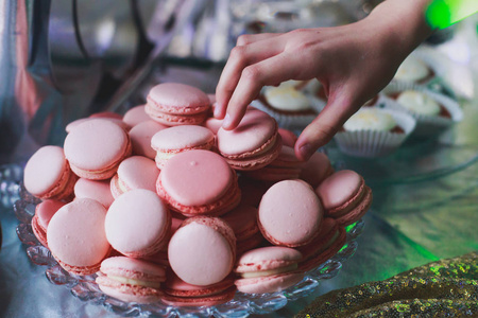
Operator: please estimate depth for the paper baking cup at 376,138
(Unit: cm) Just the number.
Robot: 57.3
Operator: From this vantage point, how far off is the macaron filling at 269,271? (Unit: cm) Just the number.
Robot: 35.3
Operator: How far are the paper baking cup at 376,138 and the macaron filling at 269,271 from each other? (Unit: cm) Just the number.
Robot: 25.3
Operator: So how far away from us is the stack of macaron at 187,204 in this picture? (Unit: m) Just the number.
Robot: 0.367
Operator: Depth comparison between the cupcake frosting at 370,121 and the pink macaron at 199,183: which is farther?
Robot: cupcake frosting
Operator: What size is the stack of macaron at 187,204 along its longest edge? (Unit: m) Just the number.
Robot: 0.190
